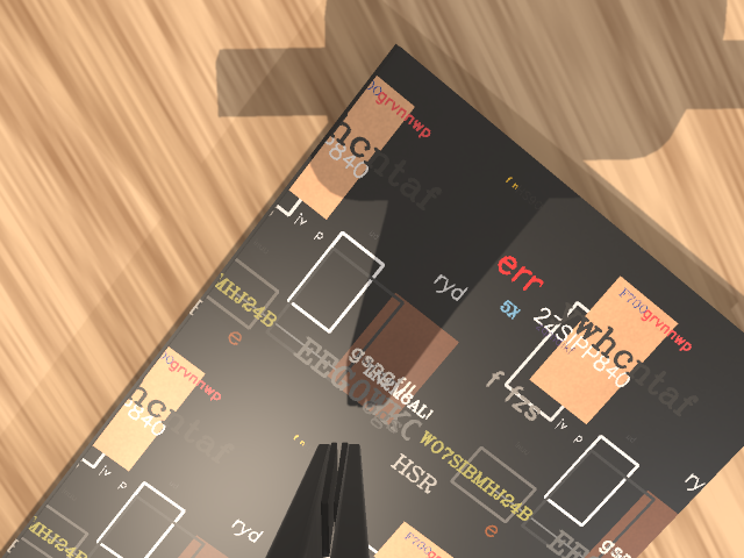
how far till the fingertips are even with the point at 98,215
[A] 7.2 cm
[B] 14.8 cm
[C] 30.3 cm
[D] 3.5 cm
D

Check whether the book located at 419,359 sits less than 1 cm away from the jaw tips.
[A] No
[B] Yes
A

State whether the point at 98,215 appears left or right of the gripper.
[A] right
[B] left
B

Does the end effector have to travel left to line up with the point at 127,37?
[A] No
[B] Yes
B

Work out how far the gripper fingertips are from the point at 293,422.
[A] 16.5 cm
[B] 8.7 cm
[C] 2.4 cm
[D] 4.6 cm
C

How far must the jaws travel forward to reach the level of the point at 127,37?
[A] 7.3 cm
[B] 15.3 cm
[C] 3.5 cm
C

